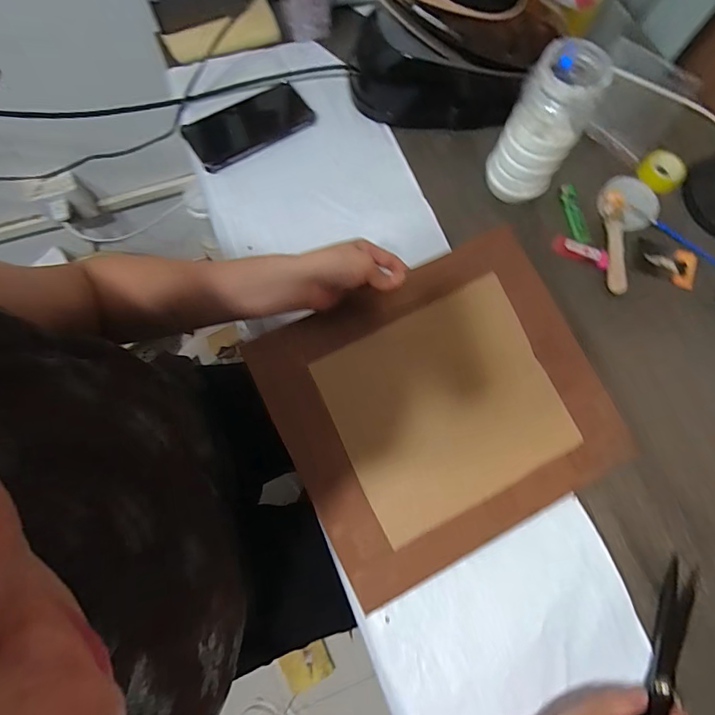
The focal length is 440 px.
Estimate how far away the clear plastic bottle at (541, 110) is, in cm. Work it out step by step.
Opposite edges: (590, 41), (500, 200)
Physical size across the view: about 21.0 cm
Size in the image = sqrt((590 - 500)^2 + (200 - 41)^2) = 183 px
Distance = focal length * physical size / size in the image = 440 * 21.0 / 183 = 50.5 cm
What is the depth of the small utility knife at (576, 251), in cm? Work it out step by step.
Opposite edges: (552, 242), (608, 262)
Physical size across the view: about 7.4 cm
Size in the image = sqrt((608 - 552)^2 + (262 - 242)^2) = 59 px
Distance = focal length * physical size / size in the image = 440 * 7.4 / 59 = 55.2 cm
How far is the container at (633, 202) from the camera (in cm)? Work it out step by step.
Opposite edges: (603, 185), (656, 219)
Physical size across the view: about 8.2 cm
Size in the image = sqrt((656 - 603)^2 + (219 - 185)^2) = 63 px
Distance = focal length * physical size / size in the image = 440 * 8.2 / 63 = 57.3 cm
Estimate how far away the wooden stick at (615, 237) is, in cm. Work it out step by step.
Opposite edges: (611, 191), (616, 295)
Physical size across the view: about 13.1 cm
Size in the image = sqrt((616 - 611)^2 + (295 - 191)^2) = 104 px
Distance = focal length * physical size / size in the image = 440 * 13.1 / 104 = 55.4 cm
